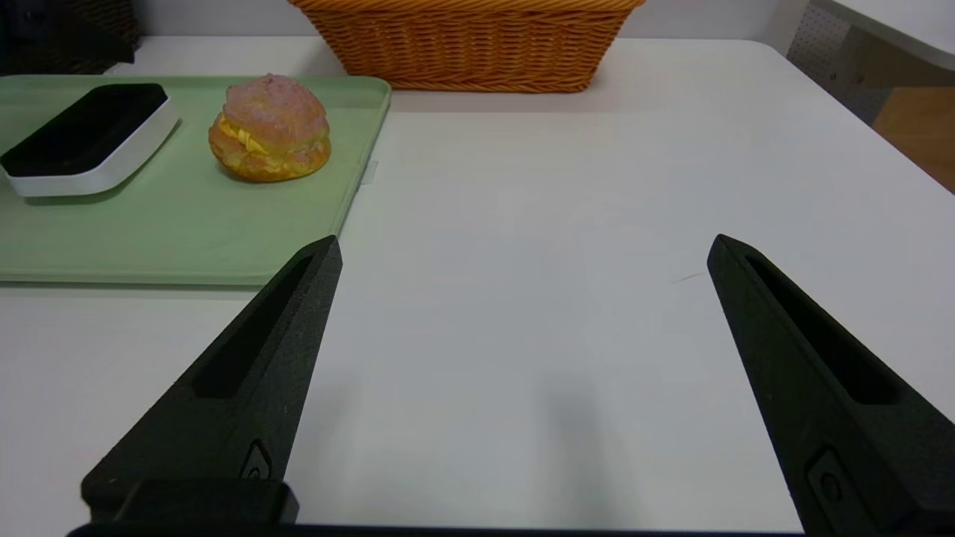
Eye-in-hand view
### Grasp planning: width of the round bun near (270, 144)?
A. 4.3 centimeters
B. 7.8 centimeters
B

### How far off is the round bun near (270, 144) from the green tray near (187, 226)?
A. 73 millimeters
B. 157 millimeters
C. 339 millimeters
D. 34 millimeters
A

